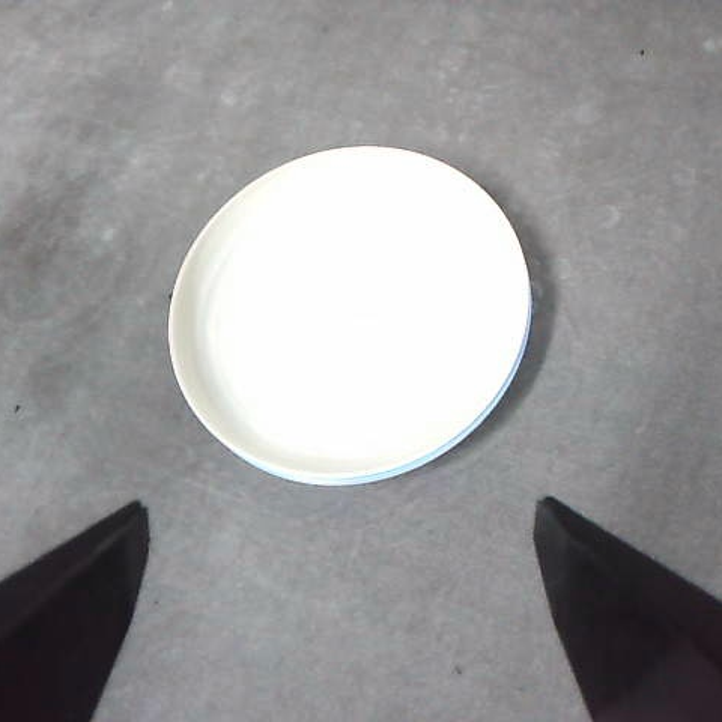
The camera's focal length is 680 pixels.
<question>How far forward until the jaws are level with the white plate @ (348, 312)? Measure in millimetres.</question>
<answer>282 millimeters</answer>
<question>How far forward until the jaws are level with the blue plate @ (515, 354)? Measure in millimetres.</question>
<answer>221 millimeters</answer>
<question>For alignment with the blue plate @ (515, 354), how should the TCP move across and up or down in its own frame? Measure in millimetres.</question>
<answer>89 millimeters right and 52 millimeters down</answer>
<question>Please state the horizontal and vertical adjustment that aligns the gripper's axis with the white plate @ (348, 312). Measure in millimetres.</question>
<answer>4 millimeters right and 48 millimeters down</answer>
